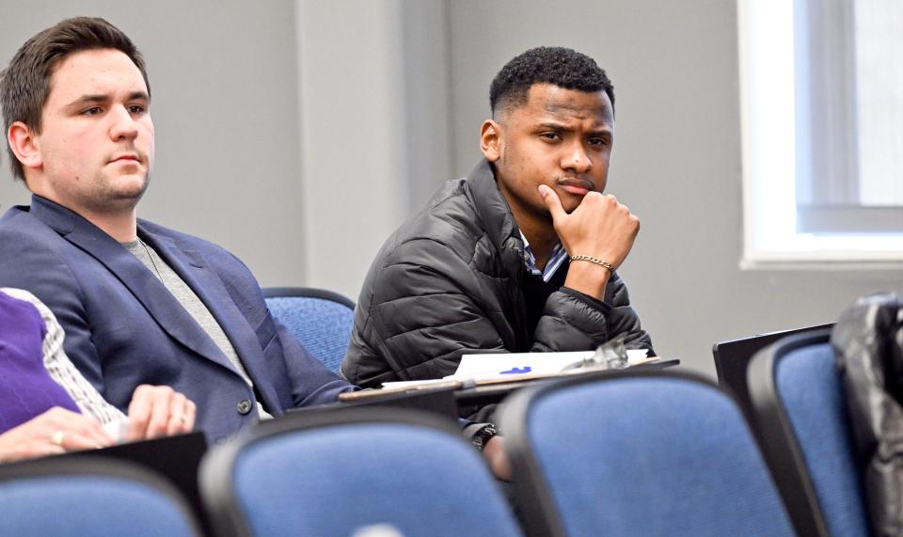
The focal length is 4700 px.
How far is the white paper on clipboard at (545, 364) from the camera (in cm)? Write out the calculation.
Opposite edges: (457, 365), (644, 360)
Physical span ≈ 21.7 cm
Span in pixels = √((644 - 457)² + (365 - 360)²) = 187 px
Depth = focal length · physical span / span in pixels = 4700 · 21.7 / 187 = 545.4 cm
